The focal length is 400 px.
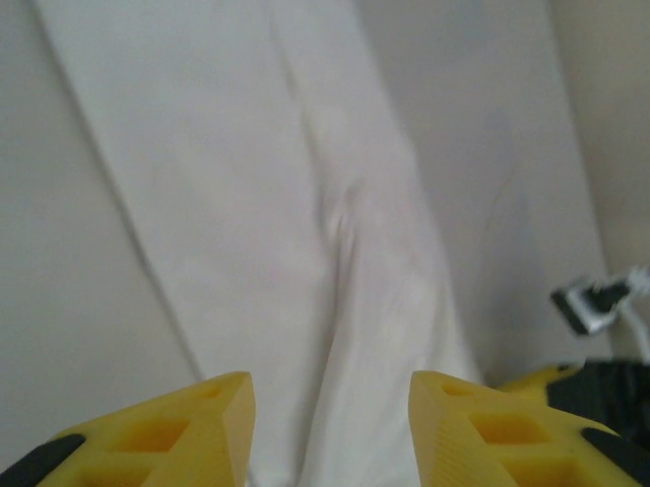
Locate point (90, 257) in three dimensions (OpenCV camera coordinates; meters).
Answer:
(-0.104, 0.006, 0.175)

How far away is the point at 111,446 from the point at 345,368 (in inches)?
7.94

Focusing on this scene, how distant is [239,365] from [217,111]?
14.0 centimetres

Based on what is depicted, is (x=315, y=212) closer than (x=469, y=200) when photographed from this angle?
Yes

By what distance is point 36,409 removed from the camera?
6.16 inches

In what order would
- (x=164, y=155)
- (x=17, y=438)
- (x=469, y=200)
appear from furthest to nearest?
(x=469, y=200)
(x=164, y=155)
(x=17, y=438)

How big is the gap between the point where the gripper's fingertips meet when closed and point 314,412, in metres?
0.155

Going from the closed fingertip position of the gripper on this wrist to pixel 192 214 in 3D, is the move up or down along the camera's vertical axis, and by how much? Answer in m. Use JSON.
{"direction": "up", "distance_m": 0.050}

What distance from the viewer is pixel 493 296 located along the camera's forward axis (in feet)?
1.209

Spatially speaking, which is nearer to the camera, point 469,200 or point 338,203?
point 338,203

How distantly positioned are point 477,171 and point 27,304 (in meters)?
0.360

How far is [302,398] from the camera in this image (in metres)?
0.230

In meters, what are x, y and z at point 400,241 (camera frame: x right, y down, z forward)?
(0.056, -0.001, 0.300)

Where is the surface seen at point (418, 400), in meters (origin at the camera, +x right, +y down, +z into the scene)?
(0.020, 0.034, 0.086)

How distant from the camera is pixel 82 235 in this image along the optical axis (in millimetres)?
175

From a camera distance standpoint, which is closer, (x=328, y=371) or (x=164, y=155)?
(x=164, y=155)

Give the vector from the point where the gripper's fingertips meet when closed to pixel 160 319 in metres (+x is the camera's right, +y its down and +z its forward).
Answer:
(-0.080, 0.001, 0.096)

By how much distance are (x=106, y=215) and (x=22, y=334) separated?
0.058 m

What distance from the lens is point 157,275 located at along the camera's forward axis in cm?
19.1

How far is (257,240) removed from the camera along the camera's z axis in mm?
227

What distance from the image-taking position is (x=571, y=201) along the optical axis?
51.7 cm

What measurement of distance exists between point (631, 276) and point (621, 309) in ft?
0.091

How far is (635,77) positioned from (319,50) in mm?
532

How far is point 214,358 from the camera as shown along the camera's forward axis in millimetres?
203

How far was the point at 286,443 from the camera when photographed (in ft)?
0.721

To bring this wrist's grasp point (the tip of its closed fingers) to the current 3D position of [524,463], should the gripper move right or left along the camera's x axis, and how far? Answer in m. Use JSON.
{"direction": "right", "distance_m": 0.028}

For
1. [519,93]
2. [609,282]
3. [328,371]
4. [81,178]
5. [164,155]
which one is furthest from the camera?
[519,93]
